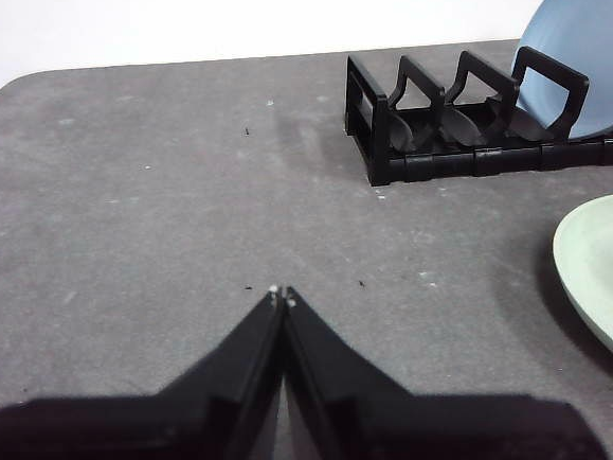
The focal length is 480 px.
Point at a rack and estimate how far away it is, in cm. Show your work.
Position in the image: (445, 139)
Edge pixels: (345, 121), (580, 108)
Size in the image = √((580 − 345)² + (121 − 108)²) = 235 px
Physical size ≈ 20.6 cm
Distance from the camera = focal length × physical size ÷ size in the image = 480 × 20.6 ÷ 235 = 42.1 cm
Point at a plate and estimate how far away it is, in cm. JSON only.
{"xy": [583, 237], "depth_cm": 31.5}
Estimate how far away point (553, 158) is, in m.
0.411
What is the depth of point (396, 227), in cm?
35.5
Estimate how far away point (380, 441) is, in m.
0.052
